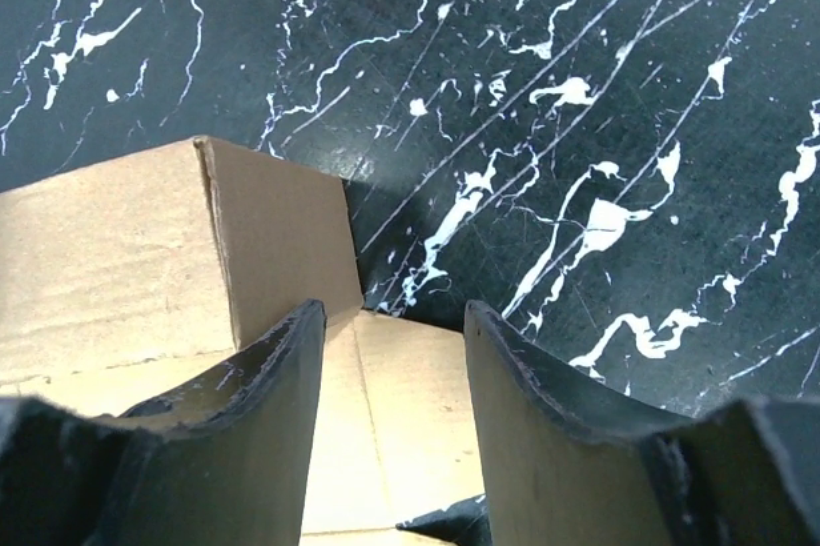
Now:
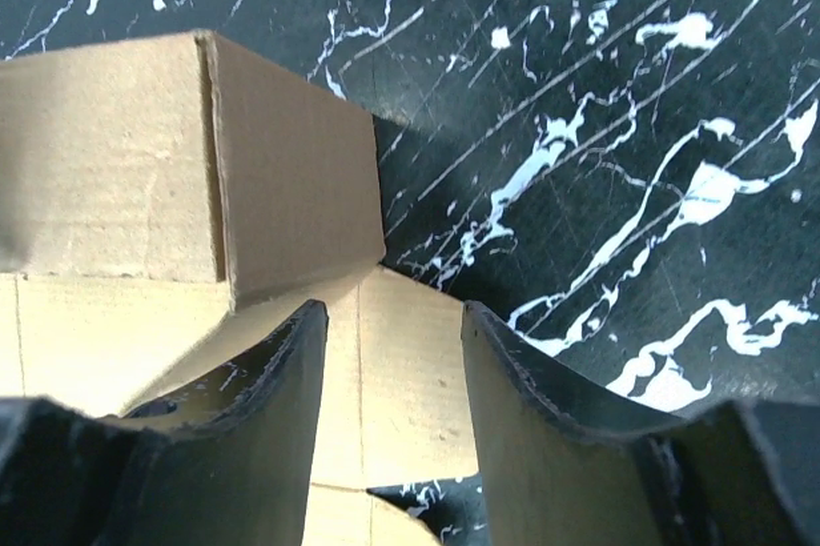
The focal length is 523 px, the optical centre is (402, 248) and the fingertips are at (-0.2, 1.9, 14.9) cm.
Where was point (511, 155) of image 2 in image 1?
[438, 206]
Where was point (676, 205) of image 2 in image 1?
[580, 237]
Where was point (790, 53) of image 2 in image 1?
[652, 105]
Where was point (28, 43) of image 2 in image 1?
out of view
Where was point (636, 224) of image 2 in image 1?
[550, 256]
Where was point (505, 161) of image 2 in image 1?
[433, 212]
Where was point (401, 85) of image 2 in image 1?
[336, 154]
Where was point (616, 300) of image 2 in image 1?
[542, 323]
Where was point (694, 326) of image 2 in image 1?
[609, 339]
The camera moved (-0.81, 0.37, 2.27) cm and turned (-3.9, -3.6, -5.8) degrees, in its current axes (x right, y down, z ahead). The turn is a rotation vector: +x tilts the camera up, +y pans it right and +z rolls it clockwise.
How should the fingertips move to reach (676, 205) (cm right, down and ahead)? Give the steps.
Match in image 1: (580, 237)
Lens distortion: small
Without the rotation = (580, 237) rotated by (3.9, 3.6, 5.8) degrees = (620, 221)
Parallax in x = 620 - 676 = -56 px
Pixels from centre = 620 - 402 = 218 px
Depth = (focal length * move right - pixels from centre * move ahead) / parallax = (523 * (-0.81) - 218 * 2.27) / (-56) = (-423.63 - 494.86) / (-56) = -918.49 / (-56) = 16.4 cm
Right of the camera = (x - centre x) * depth / focal length = (676 - 402) * 16.4 / 523 = 8.6 cm
Down from the camera = (y - centre y) * depth / focal length = (205 - 248) * 16.4 / 523 = -1.3 cm
From the fingertips = (right, down, depth) - fingertips = (8.6, -1.3, 16.4) - (-0.2, 1.9, 14.9) = (8.8, -3.2, 1.5) cm
Would the fingertips close on that exact spot? no
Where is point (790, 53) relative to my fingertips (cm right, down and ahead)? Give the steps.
Match in image 1: (652, 105)
Lens distortion: small
Without the rotation = (652, 105) rotated by (3.9, 3.6, 5.8) degrees = (715, 90)
Parallax in x = 715 - 790 = -75 px
Pixels from centre = 715 - 402 = 313 px
Depth = (focal length * move right - pixels from centre * move ahead) / parallax = (523 * (-0.81) - 313 * 2.27) / (-75) = (-423.63 - 710.51) / (-75) = -1134.14 / (-75) = 15.1 cm
Right of the camera = (x - centre x) * depth / focal length = (790 - 402) * 15.1 / 523 = 11.2 cm
Down from the camera = (y - centre y) * depth / focal length = (53 - 248) * 15.1 / 523 = -5.6 cm
From the fingertips = (right, down, depth) - fingertips = (11.2, -5.6, 15.1) - (-0.2, 1.9, 14.9) = (11.4, -7.5, 0.2) cm
Would the fingertips close on that exact spot? no
